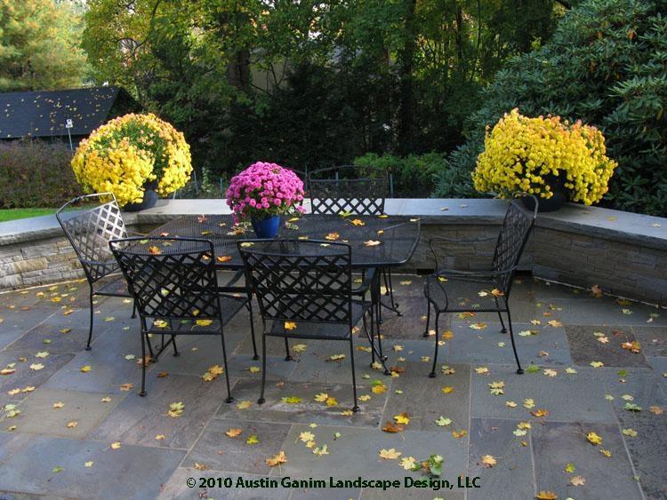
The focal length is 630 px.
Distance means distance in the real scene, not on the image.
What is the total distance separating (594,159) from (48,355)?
425cm

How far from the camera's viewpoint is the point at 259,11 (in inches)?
438

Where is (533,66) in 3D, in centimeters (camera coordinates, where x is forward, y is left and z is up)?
(629, -201, 185)

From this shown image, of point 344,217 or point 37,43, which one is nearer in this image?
point 344,217

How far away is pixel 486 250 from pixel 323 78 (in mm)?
7992

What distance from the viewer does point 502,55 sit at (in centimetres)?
1050

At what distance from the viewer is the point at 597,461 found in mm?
2805

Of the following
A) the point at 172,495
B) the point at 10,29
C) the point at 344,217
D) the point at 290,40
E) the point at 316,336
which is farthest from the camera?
the point at 10,29

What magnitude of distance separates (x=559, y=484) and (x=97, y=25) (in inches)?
603

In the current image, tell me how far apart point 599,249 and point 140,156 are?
393 centimetres

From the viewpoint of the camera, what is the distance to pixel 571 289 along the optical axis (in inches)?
194

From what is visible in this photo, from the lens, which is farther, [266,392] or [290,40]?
[290,40]

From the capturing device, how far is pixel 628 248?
4559mm

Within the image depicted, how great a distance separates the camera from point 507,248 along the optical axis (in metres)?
3.99

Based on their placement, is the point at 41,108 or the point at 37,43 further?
the point at 37,43

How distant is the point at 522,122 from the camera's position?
4965mm

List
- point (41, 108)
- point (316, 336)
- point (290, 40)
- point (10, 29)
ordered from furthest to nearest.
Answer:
point (10, 29), point (41, 108), point (290, 40), point (316, 336)

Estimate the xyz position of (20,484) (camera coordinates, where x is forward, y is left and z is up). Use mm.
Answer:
(2865, 1433, -1076)

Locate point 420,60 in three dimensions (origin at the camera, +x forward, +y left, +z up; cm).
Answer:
(1165, -162, 353)

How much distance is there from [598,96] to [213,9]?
769 cm

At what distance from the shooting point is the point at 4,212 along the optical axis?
8625 mm

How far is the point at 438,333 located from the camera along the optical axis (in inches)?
168

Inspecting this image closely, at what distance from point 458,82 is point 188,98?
218 inches
